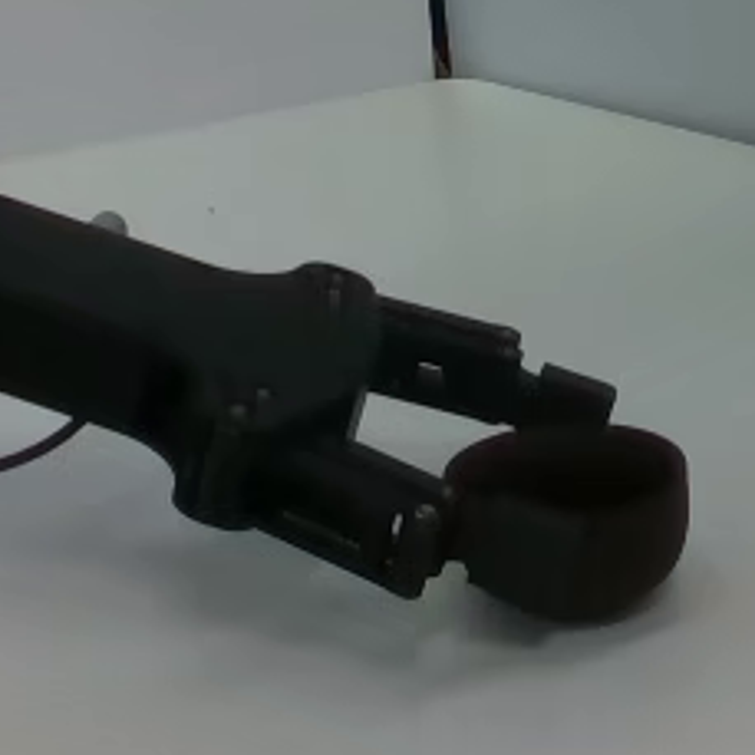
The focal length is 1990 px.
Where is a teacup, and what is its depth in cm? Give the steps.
Position in the image: (575, 525)
Edges: (450, 525), (687, 525)
Apparent size = 687 - 450 = 237 px
Actual size ≈ 5.0 cm
Distance = focal length × actual size / apparent size = 1990 × 5.0 / 237 = 42.0 cm
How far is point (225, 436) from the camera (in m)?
0.389
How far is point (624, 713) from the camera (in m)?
0.377
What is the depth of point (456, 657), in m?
0.401
